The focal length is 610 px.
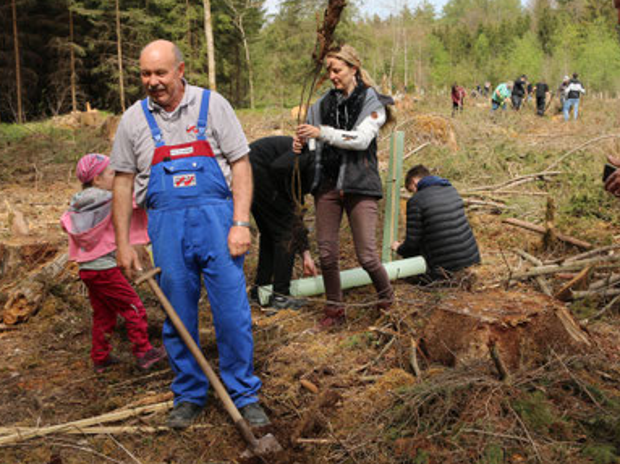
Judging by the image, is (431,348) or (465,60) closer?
(431,348)

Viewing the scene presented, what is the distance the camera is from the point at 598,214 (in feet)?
24.6

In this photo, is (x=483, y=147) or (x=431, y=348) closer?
(x=431, y=348)

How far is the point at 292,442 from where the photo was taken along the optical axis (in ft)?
10.5

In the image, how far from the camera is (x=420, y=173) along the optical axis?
5.41 meters

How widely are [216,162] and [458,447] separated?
189 centimetres

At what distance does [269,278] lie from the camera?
539 centimetres

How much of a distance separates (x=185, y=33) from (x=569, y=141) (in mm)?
24918

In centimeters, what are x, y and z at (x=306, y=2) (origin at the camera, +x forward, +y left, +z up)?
(2951, 14, 1112)

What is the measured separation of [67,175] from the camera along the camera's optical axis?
41.1 feet

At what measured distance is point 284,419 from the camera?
3.51 meters

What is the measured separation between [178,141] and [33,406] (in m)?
1.94

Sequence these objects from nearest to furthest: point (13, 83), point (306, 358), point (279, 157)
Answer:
point (306, 358), point (279, 157), point (13, 83)

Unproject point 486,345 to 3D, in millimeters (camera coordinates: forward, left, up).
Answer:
(3555, -1037, -665)

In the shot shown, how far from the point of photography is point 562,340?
11.9 feet

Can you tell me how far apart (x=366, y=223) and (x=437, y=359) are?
41.3 inches

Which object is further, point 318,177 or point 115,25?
point 115,25

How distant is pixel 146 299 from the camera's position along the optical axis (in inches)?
227

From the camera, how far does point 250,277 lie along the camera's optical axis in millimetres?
6117

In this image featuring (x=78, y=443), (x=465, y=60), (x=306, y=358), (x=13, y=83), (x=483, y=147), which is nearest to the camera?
(x=78, y=443)

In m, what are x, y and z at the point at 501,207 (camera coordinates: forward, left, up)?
(8.04, -2.56, 0.33)

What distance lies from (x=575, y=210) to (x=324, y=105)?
476 centimetres

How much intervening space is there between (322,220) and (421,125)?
8.33m
